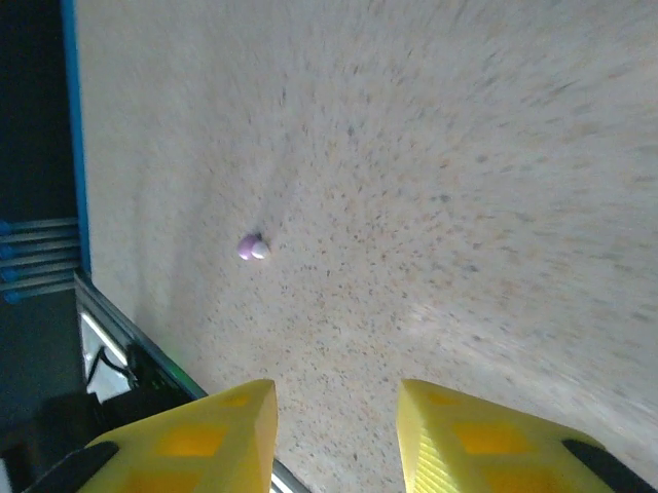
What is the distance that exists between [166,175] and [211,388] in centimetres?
22.0

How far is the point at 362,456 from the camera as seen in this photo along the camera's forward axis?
27.7 cm

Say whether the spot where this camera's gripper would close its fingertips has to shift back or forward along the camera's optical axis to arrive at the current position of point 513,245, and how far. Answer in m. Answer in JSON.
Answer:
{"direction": "forward", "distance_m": 0.095}

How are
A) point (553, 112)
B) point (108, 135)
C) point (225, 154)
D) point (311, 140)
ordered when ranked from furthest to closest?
point (108, 135) → point (225, 154) → point (311, 140) → point (553, 112)

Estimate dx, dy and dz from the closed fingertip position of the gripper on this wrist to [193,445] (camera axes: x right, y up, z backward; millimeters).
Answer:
(-26, 0, 22)

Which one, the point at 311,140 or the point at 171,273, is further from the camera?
the point at 171,273

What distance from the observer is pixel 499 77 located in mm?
180

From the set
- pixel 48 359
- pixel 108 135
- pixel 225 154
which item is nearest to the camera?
pixel 225 154

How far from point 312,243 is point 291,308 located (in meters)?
0.06

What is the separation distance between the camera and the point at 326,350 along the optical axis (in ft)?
0.93

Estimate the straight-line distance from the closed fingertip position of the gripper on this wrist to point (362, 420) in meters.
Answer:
0.20

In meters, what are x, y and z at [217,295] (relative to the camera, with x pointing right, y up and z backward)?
(-0.104, -0.041, -0.369)

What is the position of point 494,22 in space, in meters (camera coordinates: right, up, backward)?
(0.073, 0.102, -0.178)

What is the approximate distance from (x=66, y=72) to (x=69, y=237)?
0.808ft

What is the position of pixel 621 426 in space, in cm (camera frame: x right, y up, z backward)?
(12.4, -7.5, -17.0)

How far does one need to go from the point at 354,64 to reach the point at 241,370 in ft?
0.89

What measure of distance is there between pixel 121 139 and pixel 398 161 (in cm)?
37.1

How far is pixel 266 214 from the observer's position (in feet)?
1.00

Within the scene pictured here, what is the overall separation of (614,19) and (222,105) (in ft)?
0.85

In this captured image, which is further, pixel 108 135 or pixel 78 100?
pixel 78 100

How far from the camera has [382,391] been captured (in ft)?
0.84

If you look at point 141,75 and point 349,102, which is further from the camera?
point 141,75

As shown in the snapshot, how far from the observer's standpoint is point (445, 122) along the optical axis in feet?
0.66

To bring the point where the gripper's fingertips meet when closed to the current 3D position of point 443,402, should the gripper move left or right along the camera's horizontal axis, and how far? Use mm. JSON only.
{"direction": "right", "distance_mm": 20}

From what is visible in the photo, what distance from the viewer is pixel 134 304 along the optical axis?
1.664ft

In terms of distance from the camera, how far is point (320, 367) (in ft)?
0.96

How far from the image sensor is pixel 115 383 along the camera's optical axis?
1.881 feet
